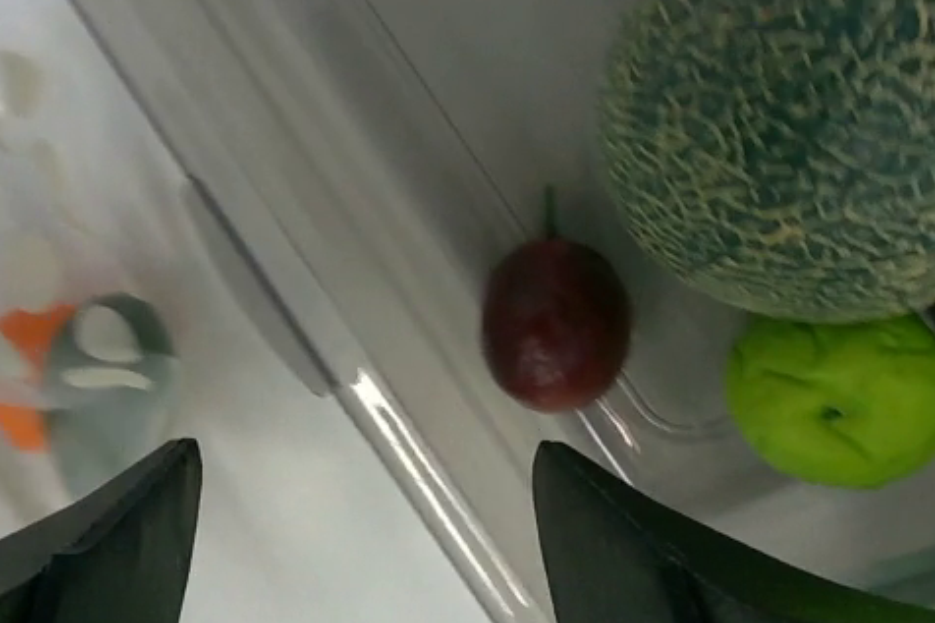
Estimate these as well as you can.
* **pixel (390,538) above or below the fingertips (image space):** below
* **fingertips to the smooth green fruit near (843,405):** 16.2 cm
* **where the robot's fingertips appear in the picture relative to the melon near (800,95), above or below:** below
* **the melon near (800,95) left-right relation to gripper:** right
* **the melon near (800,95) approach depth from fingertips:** 7.2 cm
